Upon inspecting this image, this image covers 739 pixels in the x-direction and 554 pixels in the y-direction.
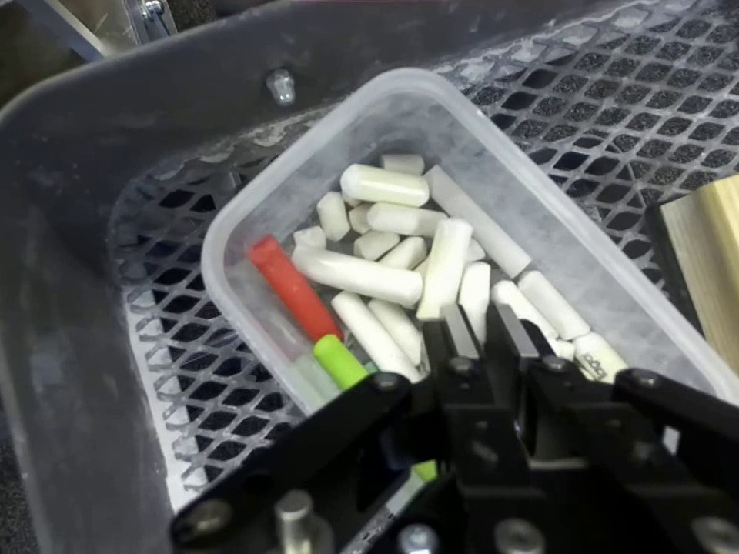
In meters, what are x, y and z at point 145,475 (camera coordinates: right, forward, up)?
(-0.071, 0.169, -0.063)

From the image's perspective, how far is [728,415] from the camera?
4.07 inches

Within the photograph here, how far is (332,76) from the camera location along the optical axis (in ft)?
0.572

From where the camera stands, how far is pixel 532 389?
123mm

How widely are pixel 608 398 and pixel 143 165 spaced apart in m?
0.165

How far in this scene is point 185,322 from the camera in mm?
188

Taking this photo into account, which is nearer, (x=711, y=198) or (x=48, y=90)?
(x=48, y=90)

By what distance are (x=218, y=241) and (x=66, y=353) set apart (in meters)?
0.053

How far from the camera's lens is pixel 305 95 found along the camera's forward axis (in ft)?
0.593

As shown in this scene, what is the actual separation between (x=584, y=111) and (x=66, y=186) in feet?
0.585

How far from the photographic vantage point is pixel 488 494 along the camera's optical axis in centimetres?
7.8

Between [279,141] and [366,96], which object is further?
[279,141]

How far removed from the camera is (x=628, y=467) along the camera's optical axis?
0.085 metres

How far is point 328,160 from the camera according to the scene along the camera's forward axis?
15.9cm

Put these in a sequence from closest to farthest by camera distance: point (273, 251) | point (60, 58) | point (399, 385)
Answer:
point (399, 385) → point (273, 251) → point (60, 58)

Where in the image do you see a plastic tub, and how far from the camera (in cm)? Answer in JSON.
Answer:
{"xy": [409, 79], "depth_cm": 14.6}

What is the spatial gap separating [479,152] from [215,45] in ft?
0.260

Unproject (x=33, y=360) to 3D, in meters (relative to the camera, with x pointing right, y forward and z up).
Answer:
(-0.085, 0.134, -0.021)

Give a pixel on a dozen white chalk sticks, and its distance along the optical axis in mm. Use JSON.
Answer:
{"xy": [358, 275], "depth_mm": 169}

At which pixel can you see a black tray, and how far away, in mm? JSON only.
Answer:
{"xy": [113, 101], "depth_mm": 145}
